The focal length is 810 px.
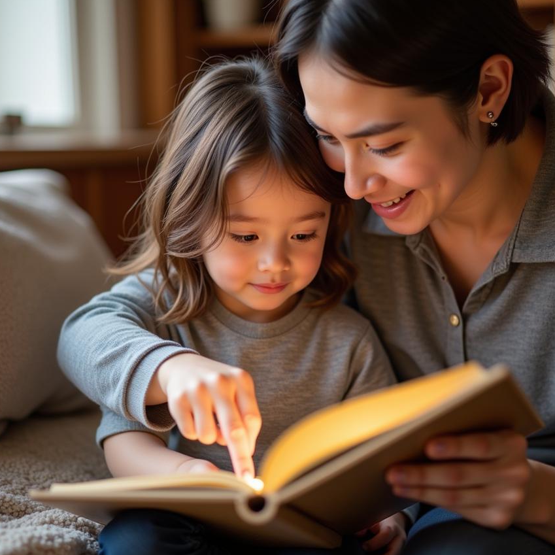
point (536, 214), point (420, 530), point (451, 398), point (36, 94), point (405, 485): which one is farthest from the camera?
point (36, 94)

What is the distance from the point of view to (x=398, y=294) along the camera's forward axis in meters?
1.28

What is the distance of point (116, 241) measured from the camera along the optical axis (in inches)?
87.9

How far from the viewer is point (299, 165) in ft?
3.64

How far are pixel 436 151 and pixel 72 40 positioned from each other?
6.40ft

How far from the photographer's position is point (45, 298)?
1327 millimetres

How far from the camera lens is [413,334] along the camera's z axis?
1.26 m

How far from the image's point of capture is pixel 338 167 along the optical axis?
110 cm

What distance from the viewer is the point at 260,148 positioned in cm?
112

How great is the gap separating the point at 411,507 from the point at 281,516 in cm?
44

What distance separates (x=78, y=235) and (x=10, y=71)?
1.28 meters

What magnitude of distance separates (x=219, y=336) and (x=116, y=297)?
0.16 m

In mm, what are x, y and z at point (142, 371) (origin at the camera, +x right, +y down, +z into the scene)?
(-168, 117, 1009)

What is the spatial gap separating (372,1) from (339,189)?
297mm

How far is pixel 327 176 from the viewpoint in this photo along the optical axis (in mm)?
1133

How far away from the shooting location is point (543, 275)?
113 centimetres

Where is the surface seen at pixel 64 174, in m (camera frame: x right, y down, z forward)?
(-0.53, -0.26, 2.04)

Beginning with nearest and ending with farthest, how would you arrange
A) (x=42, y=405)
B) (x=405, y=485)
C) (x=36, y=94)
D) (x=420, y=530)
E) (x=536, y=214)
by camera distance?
(x=405, y=485) → (x=420, y=530) → (x=536, y=214) → (x=42, y=405) → (x=36, y=94)

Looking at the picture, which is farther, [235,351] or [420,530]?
[235,351]

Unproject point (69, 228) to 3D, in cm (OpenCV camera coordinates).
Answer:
(-38, -9, 151)

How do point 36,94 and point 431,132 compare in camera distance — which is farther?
point 36,94

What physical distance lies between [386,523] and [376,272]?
0.40 m
